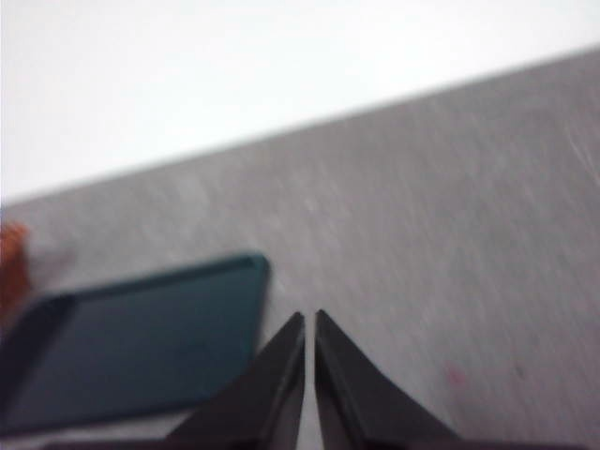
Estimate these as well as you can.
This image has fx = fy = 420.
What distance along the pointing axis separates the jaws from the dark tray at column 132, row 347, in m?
0.190
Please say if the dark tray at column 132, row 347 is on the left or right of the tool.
left
